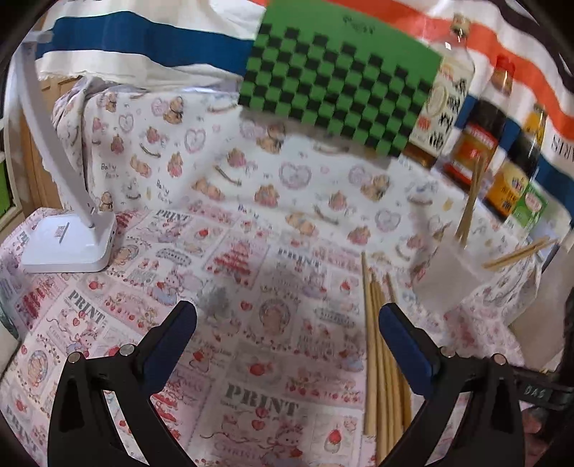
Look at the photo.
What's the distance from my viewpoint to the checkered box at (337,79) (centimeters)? The checkered box at (337,79) sits about 15.6cm away.
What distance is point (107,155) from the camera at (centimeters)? 24.2cm, roughly.
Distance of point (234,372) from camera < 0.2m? yep
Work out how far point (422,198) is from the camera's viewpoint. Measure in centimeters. That's 23.6cm.
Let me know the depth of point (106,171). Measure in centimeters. Depth: 25.2cm.
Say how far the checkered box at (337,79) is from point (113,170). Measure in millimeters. That's roughly 342mm.
